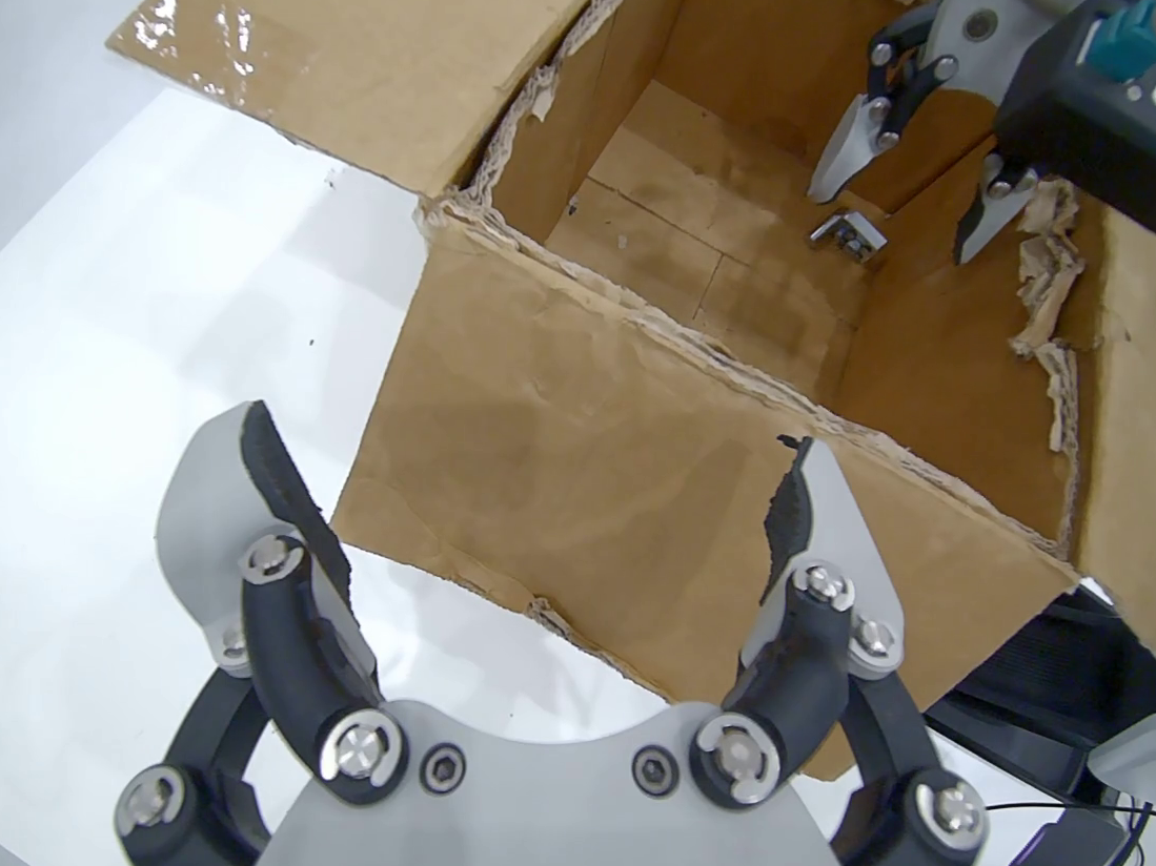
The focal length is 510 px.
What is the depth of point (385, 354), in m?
0.296
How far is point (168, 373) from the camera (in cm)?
27.4
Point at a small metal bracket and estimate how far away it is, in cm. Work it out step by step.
Position in the image: (848, 229)
Edges: (826, 220), (868, 260)
Apparent size = √((868 - 826)² + (260 - 220)²) = 58 px
Actual size ≈ 4.2 cm
Depth = focal length · actual size / apparent size = 510 · 4.2 / 58 = 36.9 cm
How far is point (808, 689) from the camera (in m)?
0.067
